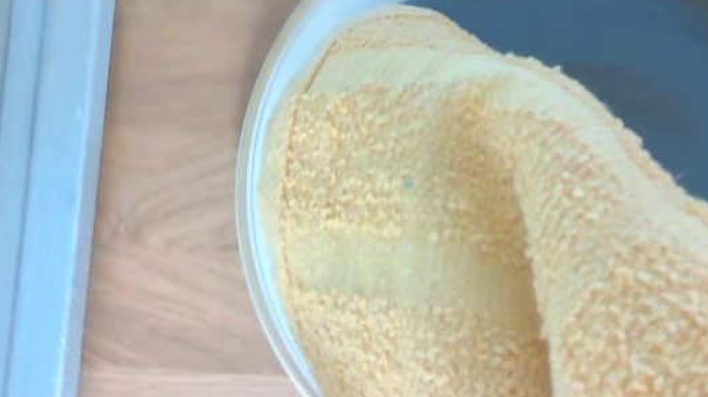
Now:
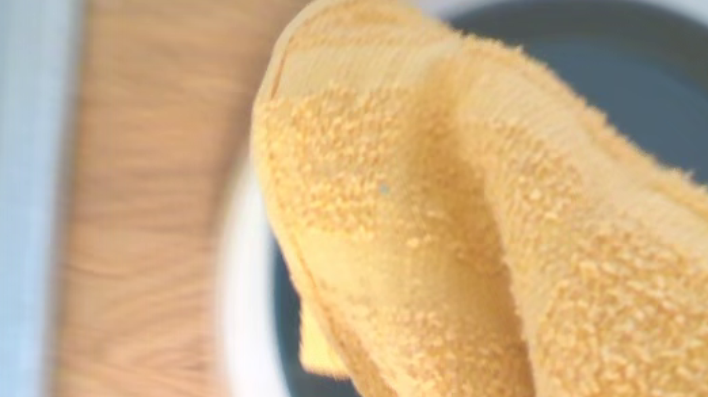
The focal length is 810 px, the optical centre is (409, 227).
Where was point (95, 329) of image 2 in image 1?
[133, 217]
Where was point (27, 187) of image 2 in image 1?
[75, 90]
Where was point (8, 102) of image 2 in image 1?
[60, 15]
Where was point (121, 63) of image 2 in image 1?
out of view
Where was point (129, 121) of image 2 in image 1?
[164, 34]
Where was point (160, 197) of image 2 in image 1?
[191, 101]
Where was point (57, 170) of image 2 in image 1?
[101, 76]
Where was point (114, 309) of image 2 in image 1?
[150, 199]
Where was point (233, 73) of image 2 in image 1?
out of view
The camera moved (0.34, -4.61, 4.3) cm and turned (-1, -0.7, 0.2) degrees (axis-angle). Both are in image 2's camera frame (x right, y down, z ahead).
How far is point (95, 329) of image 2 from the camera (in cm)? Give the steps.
Match in image 1: (133, 217)
Lens distortion: small
Corrected for the turn = (133, 217) rotated by (1, 0.7, -0.2) degrees = (144, 204)
Parallax in y = 204 − 329 = -125 px
Pixels from centre = 204 − 227 = -23 px
Depth = (focal length × move down − pixels from centre × move ahead) ÷ parallax = (810 × (-4.61) − (-23) × 4.3) ÷ (-125) = (-3734.1 − (-98.9)) ÷ (-125) = -3635.2 ÷ (-125) = 29.1 cm
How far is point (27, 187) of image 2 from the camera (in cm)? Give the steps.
Match in image 1: (75, 90)
Lens distortion: small
Corrected for the turn = (75, 90) rotated by (1, 0.7, -0.2) degrees = (85, 77)
Parallax in y = 77 − 187 = -110 px
Pixels from centre = 77 − 227 = -150 px
Depth = (focal length × move down − pixels from centre × move ahead) ÷ parallax = (810 × (-4.61) − (-150) × 4.3) ÷ (-110) = (-3734.1 − (-645)) ÷ (-110) = -3089.1 ÷ (-110) = 28.1 cm
